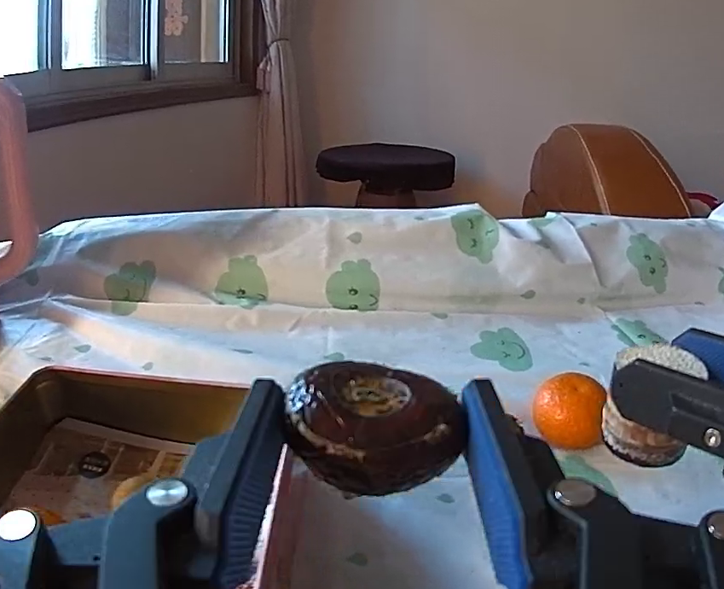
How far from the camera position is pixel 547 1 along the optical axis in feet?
6.82

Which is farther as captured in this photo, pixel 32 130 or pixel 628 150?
pixel 628 150

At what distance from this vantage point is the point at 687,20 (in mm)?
1912

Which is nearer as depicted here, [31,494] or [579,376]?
[31,494]

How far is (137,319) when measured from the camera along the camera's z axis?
37.8cm

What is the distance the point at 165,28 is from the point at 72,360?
1814 mm

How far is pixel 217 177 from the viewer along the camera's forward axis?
2.08m

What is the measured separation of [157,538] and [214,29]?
2.40 m

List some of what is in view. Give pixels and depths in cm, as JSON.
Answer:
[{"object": "dark wrapped round pastry", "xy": [374, 425], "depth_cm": 10.6}, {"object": "stool", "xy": [385, 173], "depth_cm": 204.5}]

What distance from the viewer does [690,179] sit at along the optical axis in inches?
87.01

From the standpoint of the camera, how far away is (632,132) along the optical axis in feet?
4.70

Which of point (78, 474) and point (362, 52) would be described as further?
point (362, 52)

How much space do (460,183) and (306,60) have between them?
996mm

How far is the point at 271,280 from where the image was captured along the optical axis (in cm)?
42.5

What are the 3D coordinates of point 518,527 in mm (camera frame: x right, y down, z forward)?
(24, 37, 73)

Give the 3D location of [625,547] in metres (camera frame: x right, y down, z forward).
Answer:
(0.039, 0.038, 0.064)

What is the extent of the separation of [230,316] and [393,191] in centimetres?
181.6

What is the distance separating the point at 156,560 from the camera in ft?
0.21
